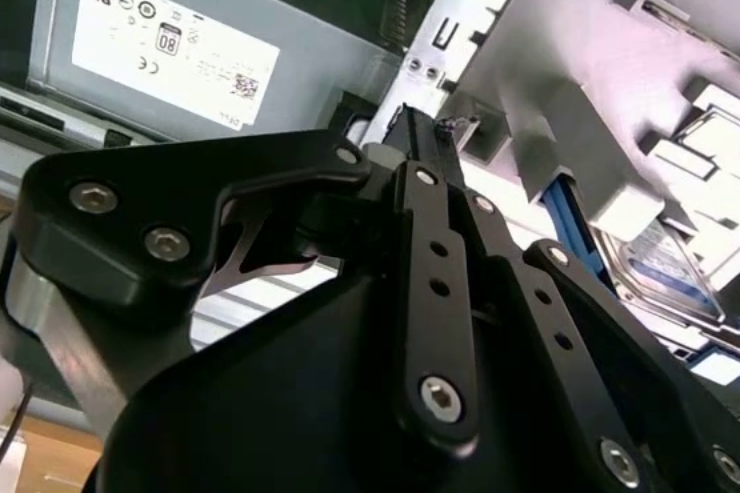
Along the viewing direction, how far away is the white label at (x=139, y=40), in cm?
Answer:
20.8 centimetres.
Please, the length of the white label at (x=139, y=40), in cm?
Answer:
7.7 centimetres.
